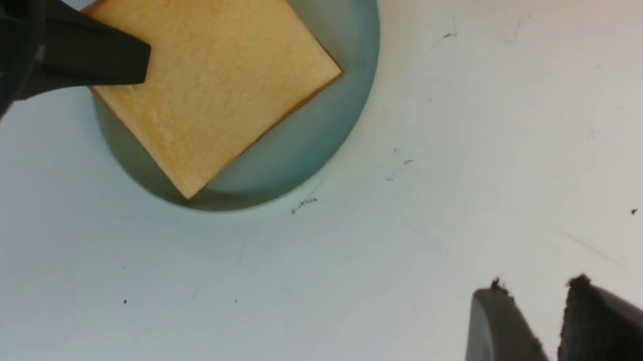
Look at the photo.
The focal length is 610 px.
Prompt: What's the distance to the point at [294, 153] from the camera position? Roughly is fine.
Response: 35 centimeters

Prompt: Check: the point at [65, 83] nearer than 10 centimeters to camera? Yes or no?
Response: no

Prompt: How far into the scene is the point at [117, 230], counting from the camera? Roughly is fine.
Response: 39 centimeters

Prompt: how far away is the point at [510, 345] from the camera in this shot
Roughly is fine.
Response: 9 centimeters

Prompt: Distance of the point at [588, 244] from the lens? Roughly is fine.
Response: 30 centimeters

Prompt: What's the distance to the point at [371, 139] from the camera position? Roughly is fine.
Response: 34 centimeters

Prompt: Could you estimate how far the point at [309, 81] is from the camera? Roughly is fine.
Response: 34 centimeters

